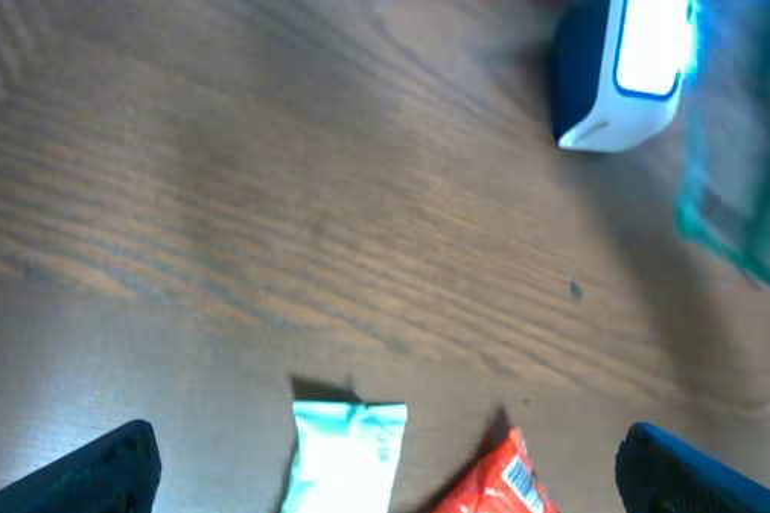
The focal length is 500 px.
left or right of the jaws: the scanner
right
The red snack packet at (502,503) sits on which side of the fingers, left or right?
right
To aim straight at the red snack packet at (502,503), how far up or down in the end effector's frame should the gripper travel? In metres, please.
0.222m down
Moving forward 0.3m along where it's aimed, does the hand stay short of the pale teal packet at (349,472)? (Y/N)
N
Do I correct left or right to get aligned with the pale teal packet at (349,472)?
left
Is the gripper going to be short of the scanner even after moving 0.14m in the direction it points? (Y/N)
Y
The red snack packet at (502,503) — how far ahead of the fingertips along the approach axis? In metres, please.
0.167m
